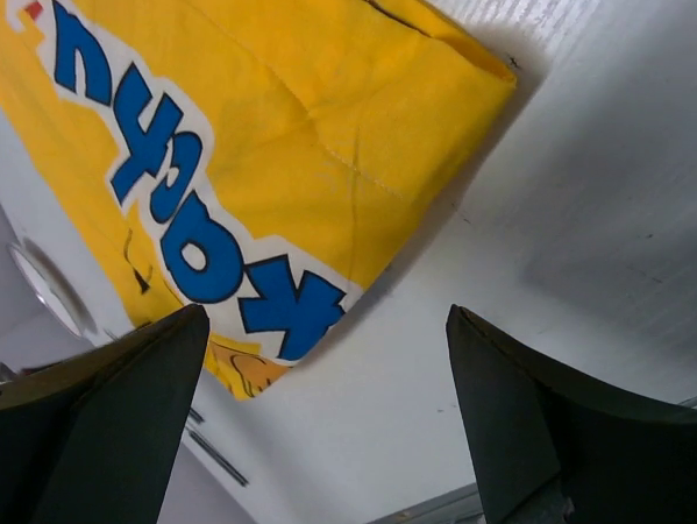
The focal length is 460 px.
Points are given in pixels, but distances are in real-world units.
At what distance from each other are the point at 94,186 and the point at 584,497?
1.325 ft

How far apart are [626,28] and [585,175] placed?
0.037 metres

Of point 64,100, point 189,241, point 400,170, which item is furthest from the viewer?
point 64,100

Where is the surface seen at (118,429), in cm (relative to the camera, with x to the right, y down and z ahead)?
(-4.7, 3.4, 9.2)

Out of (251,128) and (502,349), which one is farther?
(251,128)

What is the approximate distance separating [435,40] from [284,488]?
526 millimetres

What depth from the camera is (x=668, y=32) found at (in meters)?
0.099

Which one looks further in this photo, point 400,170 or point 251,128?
point 251,128

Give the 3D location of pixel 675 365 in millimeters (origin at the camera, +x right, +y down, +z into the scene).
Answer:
(101, 32, 139)

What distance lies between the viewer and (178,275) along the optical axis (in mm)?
205

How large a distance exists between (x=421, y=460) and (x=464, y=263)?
0.160m

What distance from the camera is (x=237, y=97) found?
19.4 centimetres

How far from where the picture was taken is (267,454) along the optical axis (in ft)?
1.622

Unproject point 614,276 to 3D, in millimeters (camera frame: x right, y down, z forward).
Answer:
(80, 4, 136)

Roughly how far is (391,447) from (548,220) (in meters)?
0.205

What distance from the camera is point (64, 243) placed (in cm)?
56.6

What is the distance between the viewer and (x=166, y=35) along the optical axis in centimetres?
20.2

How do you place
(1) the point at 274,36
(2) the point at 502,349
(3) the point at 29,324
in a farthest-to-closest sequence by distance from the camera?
(3) the point at 29,324, (1) the point at 274,36, (2) the point at 502,349

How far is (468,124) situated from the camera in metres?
0.122

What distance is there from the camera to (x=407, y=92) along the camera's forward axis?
0.124 metres

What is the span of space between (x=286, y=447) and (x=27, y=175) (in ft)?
1.362

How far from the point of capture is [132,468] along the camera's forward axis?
0.320 ft
